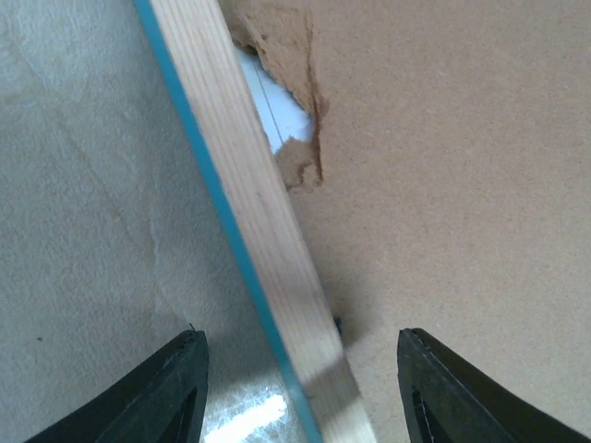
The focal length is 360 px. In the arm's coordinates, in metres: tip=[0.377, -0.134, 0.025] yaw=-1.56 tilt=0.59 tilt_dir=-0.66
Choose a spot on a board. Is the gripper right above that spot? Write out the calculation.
Board: pixel (443, 166)
Where the gripper would land: (301, 350)
Error right in the image: about 0.061 m
Error up in the image: about 0.052 m
Image right, in the arm's axes = (cos(yaw), sin(yaw)) = (cos(-1.56), sin(-1.56)) = (0.011, -1.000)
Image up, in the arm's axes = (-sin(yaw), cos(yaw)) = (1.000, 0.011)
Move = error right * image right + error up * image up = 0.061 * (0.011, -1.000) + 0.052 * (1.000, 0.011) = (0.053, -0.060) m
Target = tip + move = (0.377, -0.134) + (0.053, -0.060) = (0.430, -0.194) m
Length of the move = sqrt(0.053^2 + (-0.060)^2) = 0.080 m
Lined up (within 0.02 m)? 0.080 >= 0.02, so no
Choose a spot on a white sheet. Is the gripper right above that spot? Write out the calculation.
White sheet: pixel (277, 120)
Where the gripper would land: (301, 350)
Error right in the image: about -0.001 m
Error up in the image: about 0.064 m
Image right, in the arm's axes = (cos(yaw), sin(yaw)) = (cos(-1.56), sin(-1.56)) = (0.011, -1.000)
Image up, in the arm's axes = (-sin(yaw), cos(yaw)) = (1.000, 0.011)
Move = error right * image right + error up * image up = -0.001 * (0.011, -1.000) + 0.064 * (1.000, 0.011) = (0.064, 0.002) m
Target = tip + move = (0.377, -0.134) + (0.064, 0.002) = (0.441, -0.132) m
Length of the move = sqrt(0.064^2 + 0.002^2) = 0.064 m
Lined up (within 0.02 m)? 0.064 >= 0.02, so no
